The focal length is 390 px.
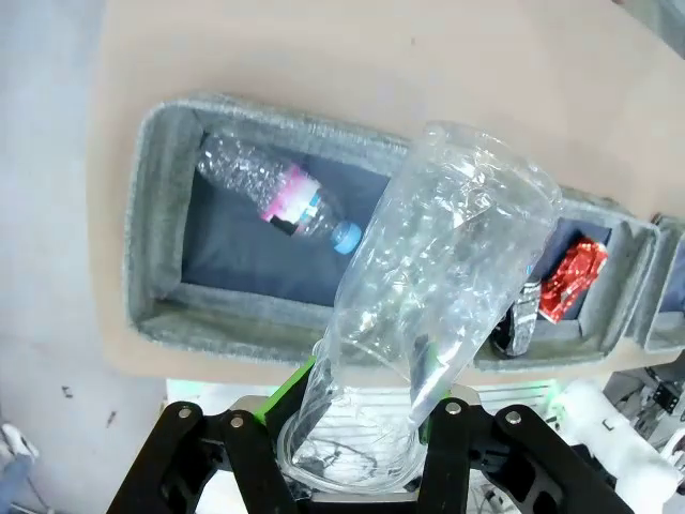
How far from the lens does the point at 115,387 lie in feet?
4.831

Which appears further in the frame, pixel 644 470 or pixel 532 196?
pixel 644 470

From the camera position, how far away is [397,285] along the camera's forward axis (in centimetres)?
11.4

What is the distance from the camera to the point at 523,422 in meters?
0.096

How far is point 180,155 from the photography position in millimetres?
343

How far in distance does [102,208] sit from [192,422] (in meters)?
0.353

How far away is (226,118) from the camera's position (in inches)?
13.00

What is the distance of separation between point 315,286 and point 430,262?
32.5 centimetres

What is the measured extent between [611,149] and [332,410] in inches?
20.96

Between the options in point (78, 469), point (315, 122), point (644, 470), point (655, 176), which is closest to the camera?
point (315, 122)

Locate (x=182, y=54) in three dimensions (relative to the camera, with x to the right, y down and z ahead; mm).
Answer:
(-157, -200, 314)

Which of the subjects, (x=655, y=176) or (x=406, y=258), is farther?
(x=655, y=176)

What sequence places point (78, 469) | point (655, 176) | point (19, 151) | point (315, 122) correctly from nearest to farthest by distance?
point (315, 122)
point (655, 176)
point (19, 151)
point (78, 469)

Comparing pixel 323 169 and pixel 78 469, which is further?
pixel 78 469

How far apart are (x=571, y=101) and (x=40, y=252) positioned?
5.482 feet

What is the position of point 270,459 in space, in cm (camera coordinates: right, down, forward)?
(-1.9, 4.9, 8.7)

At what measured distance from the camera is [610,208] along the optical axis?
1.332 feet

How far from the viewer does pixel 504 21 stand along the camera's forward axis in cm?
34.8

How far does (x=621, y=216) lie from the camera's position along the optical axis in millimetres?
380

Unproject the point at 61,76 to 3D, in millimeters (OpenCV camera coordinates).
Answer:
(-963, -628, 948)

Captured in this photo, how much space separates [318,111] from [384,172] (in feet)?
0.301

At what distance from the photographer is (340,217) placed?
386 millimetres

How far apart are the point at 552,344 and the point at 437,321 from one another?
51.2 cm
